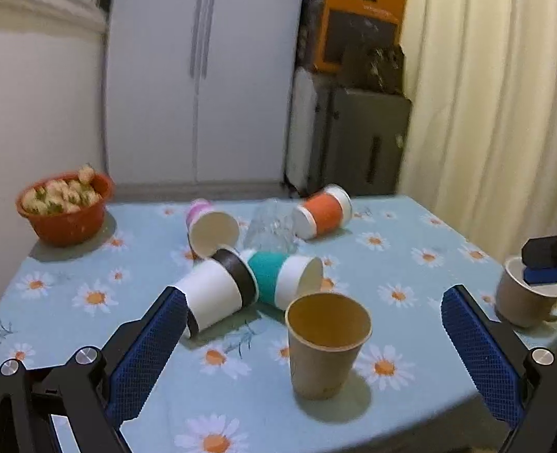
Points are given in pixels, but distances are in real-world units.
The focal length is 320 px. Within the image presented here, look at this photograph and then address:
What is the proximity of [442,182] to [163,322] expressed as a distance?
4.345 feet

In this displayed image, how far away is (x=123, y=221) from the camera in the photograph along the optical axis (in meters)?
0.534

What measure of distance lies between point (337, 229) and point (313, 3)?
1327mm

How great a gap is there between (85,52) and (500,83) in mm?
1695

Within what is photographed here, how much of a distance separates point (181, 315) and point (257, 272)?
253 mm

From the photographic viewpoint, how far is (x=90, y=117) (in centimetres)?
130.0

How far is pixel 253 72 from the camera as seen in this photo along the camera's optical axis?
1.538m

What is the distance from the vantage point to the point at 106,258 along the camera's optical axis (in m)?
0.434

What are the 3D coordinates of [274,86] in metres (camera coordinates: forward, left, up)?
(1.600, 0.035, 0.744)

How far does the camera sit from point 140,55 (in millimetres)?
1347

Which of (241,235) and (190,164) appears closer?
(241,235)

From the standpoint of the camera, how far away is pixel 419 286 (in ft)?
1.406

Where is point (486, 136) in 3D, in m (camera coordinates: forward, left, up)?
(0.951, -0.754, 0.318)

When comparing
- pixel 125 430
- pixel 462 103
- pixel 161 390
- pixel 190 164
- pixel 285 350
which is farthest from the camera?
pixel 190 164

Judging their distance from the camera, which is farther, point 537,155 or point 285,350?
point 537,155

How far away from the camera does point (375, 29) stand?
1277mm

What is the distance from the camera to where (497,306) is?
0.356 metres

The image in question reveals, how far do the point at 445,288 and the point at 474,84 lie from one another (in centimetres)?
95.7

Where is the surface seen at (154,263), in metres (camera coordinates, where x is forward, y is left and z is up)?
(0.438, 0.180, -0.056)

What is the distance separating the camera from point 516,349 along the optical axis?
0.216ft

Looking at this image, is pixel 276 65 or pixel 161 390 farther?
pixel 276 65

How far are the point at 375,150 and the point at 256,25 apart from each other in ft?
2.944

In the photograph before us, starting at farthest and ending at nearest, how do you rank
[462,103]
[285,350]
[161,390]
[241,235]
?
[462,103] > [241,235] > [285,350] > [161,390]
